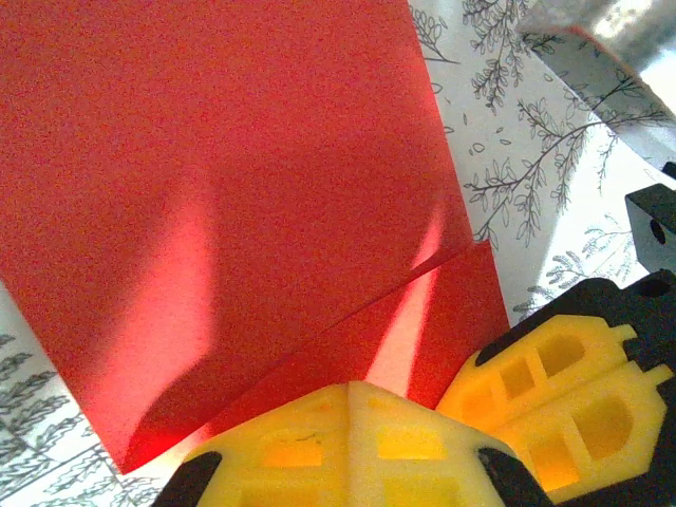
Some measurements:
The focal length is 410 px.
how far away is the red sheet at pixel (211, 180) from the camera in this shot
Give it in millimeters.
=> 79 mm
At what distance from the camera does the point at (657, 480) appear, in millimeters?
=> 63 mm
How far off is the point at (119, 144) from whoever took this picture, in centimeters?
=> 7.0 cm
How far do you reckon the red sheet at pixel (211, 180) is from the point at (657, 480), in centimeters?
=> 9.0 cm
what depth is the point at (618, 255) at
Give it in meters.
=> 0.177 m
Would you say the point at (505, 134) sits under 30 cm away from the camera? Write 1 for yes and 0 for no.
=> 1
